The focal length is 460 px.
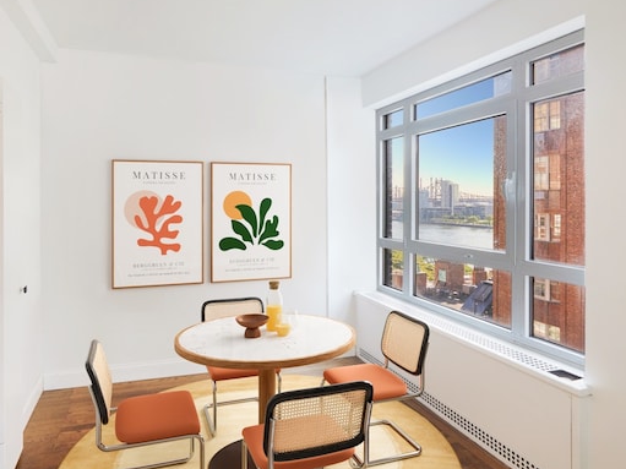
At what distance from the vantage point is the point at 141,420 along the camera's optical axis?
2.21 m

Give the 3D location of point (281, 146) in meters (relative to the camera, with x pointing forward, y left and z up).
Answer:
(4.34, 0.30, 0.83)

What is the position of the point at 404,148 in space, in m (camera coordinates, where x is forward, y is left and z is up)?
(4.22, -0.83, 0.78)

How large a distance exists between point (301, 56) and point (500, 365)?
2.84 meters

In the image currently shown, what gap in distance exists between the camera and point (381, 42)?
11.8 ft

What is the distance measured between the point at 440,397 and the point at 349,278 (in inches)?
63.5

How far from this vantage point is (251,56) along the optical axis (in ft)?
12.9

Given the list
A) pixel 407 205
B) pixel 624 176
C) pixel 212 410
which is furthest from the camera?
pixel 407 205

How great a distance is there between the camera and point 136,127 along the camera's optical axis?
12.8 ft

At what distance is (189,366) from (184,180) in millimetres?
1648

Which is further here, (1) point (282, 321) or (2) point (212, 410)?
(2) point (212, 410)

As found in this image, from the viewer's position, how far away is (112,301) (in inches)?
152

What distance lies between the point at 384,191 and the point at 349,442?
3.07m

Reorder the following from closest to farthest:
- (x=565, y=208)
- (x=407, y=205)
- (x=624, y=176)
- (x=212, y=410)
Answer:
(x=624, y=176) → (x=565, y=208) → (x=212, y=410) → (x=407, y=205)

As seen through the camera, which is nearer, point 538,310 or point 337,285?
point 538,310

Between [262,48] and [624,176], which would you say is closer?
[624,176]

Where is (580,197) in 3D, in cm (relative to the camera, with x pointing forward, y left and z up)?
(257, -146, 20)

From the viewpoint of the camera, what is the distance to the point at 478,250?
131 inches

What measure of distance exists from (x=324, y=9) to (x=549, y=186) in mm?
1792

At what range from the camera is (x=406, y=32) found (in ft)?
11.2

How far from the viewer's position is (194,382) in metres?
3.90

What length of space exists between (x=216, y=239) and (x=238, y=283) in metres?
0.46

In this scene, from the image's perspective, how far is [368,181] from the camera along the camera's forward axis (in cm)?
466
